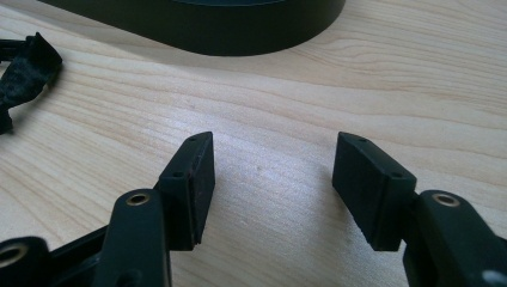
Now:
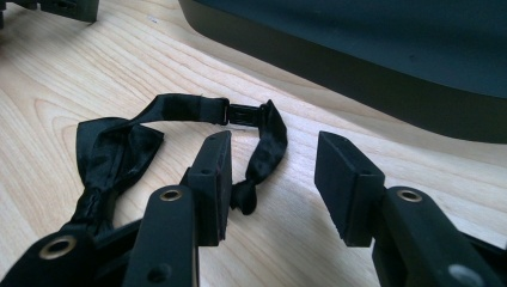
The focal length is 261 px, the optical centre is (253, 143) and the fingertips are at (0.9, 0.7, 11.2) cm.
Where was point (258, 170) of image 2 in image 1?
[8, 91]
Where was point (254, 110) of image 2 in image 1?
[20, 44]
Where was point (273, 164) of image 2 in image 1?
[30, 87]
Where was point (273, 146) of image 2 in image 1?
[28, 70]
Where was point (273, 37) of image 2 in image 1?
out of view
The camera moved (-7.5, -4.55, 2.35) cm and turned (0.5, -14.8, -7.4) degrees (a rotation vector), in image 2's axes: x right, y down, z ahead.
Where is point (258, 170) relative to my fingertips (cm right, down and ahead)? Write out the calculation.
Same point in image 1: (8, 91)
Lens distortion: small
Without the rotation = (8, 91) rotated by (-0.5, 14.8, 7.4) degrees = (119, 80)
Disparity in x = 119 - 258 = -139 px
Pixels from centre = 119 - 253 = -134 px
Depth = (focal length · move right - pixels from centre · move ahead) / disparity = (261 · (-7.5) - (-134) · 2.35) / (-139) = (-1957.5 - (-314.9)) / (-139) = -1642.6 / (-139) = 11.8 cm
Right of the camera = (x - centre x) · depth / focal length = (258 - 253) · 11.8 / 261 = 0.2 cm
Down from the camera = (y - centre y) · depth / focal length = (170 - 143) · 11.8 / 261 = 1.2 cm
Offset = (right, down, depth) - fingertips = (0.2, 1.2, 11.8) - (0.9, 0.7, 11.2) = (-0.7, 0.5, 0.6) cm
Between the fingers? yes
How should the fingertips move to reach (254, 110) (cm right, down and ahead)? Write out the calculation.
Same point in image 1: (20, 44)
Lens distortion: small
Without the rotation = (20, 44) rotated by (-0.5, 14.8, 7.4) degrees = (132, 41)
Disparity in x = 132 - 254 = -122 px
Pixels from centre = 132 - 253 = -121 px
Depth = (focal length · move right - pixels from centre · move ahead) / disparity = (261 · (-7.5) - (-121) · 2.35) / (-122) = (-1957.5 - (-284.35)) / (-122) = -1673.15 / (-122) = 13.7 cm
Right of the camera = (x - centre x) · depth / focal length = (254 - 253) · 13.7 / 261 = 0.1 cm
Down from the camera = (y - centre y) · depth / focal length = (110 - 143) · 13.7 / 261 = -1.7 cm
Offset = (right, down, depth) - fingertips = (0.1, -1.7, 13.7) - (0.9, 0.7, 11.2) = (-0.8, -2.4, 2.5) cm
Between the fingers? no
